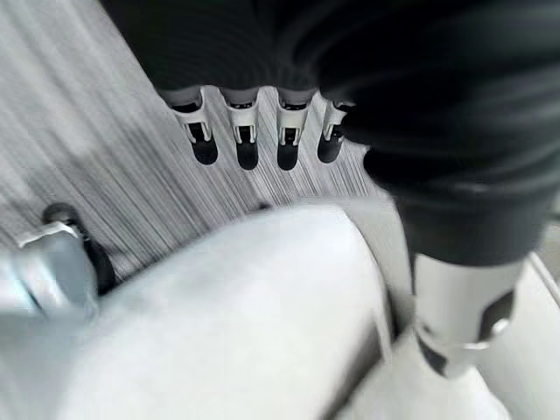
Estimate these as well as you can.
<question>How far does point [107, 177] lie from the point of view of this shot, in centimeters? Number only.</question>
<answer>53.9</answer>
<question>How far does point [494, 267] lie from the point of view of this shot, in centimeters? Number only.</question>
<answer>6.8</answer>
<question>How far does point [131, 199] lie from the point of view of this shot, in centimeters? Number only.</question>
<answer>56.1</answer>
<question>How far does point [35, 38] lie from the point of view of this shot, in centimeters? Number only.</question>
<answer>47.2</answer>
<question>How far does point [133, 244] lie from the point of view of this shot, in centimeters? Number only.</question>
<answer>56.7</answer>
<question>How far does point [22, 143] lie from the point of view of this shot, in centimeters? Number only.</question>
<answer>47.8</answer>
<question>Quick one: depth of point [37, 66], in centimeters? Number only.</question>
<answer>47.7</answer>
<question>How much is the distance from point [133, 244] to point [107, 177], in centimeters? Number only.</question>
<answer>14.2</answer>
